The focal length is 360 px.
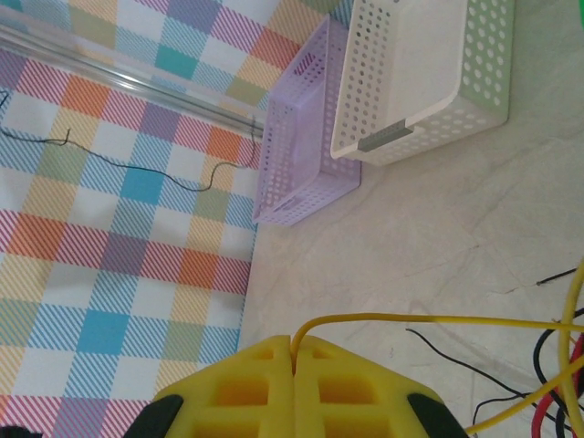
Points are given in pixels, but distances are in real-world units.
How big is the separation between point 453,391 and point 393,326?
101mm

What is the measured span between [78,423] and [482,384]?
772mm

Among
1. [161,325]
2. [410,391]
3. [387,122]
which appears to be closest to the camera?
[410,391]

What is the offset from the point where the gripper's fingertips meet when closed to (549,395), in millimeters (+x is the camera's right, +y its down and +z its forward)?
(190, 93, 168)

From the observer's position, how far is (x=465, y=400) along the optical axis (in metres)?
0.32

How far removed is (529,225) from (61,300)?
83.3 cm

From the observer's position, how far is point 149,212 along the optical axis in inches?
34.08

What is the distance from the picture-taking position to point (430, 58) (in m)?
0.48

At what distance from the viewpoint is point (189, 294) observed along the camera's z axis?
0.87 meters

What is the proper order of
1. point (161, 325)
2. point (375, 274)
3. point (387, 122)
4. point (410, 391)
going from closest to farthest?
1. point (410, 391)
2. point (375, 274)
3. point (387, 122)
4. point (161, 325)

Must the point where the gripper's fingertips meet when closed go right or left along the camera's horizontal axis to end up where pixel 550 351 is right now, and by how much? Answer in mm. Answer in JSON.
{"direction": "right", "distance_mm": 200}

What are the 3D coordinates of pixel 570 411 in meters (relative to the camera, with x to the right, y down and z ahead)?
(0.192, 0.129, 0.241)

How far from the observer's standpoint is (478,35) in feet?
1.10

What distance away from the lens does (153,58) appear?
82.1 cm

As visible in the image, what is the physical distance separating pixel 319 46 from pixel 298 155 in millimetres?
223

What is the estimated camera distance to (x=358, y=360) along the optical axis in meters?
0.08

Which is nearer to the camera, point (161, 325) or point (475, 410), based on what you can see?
point (475, 410)

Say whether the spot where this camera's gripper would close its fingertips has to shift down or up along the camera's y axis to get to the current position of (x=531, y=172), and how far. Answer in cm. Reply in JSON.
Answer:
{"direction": "up", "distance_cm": 7.9}

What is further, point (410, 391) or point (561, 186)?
point (561, 186)

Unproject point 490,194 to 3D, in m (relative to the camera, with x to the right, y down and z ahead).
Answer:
(0.200, -0.025, 0.351)

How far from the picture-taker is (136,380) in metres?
0.78

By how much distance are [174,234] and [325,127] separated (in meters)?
0.51

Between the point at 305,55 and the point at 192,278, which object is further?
the point at 192,278

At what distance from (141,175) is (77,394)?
49.5cm

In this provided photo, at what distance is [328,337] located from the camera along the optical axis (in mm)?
534

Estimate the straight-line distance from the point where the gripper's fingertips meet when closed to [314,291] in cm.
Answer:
51.9

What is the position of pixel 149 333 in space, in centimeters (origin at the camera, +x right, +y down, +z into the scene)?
(-31.6, 25.8, 81.2)
